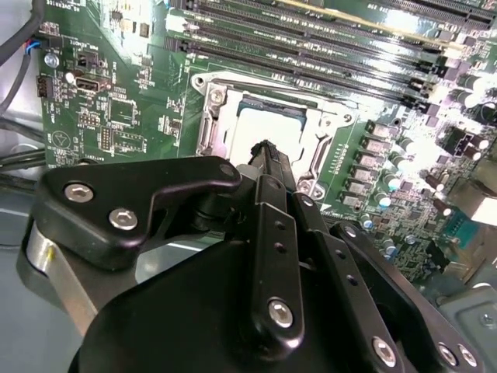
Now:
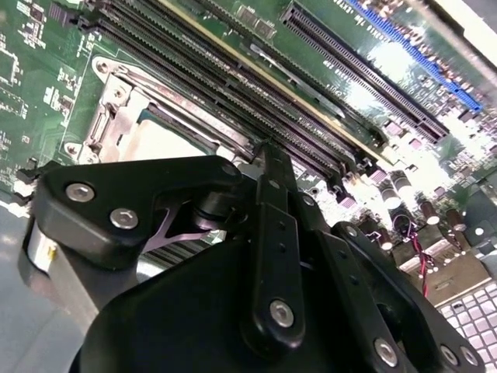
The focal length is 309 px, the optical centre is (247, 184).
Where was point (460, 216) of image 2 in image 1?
out of view
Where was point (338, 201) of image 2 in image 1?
[425, 112]
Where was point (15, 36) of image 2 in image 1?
[132, 86]
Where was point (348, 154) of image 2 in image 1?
[414, 74]
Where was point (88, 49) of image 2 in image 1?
[186, 72]
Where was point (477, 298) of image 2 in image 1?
out of view
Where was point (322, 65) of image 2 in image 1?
[367, 9]
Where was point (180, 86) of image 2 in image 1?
[263, 72]
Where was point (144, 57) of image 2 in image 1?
[230, 59]
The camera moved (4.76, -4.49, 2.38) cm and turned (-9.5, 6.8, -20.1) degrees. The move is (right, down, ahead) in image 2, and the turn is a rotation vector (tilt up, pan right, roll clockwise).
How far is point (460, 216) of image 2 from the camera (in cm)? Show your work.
Same point in image 1: out of view, so can't triangulate
Depth by eye ≈ 17.0 cm
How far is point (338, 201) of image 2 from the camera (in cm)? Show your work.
Same point in image 1: (425, 112)
Lens distortion: small
Without the rotation = (425, 112) rotated by (9.5, -6.8, 20.1) degrees = (407, 122)
Disparity in y = 122 - 201 = -79 px
Pixels from centre = 122 - 184 = -62 px
Depth = (focal length * move down - pixels from centre * move ahead) / disparity = (309 * (-4.49) - (-62) * 2.38) / (-79) = (-1387.41 - (-147.56)) / (-79) = -1239.85 / (-79) = 15.7 cm
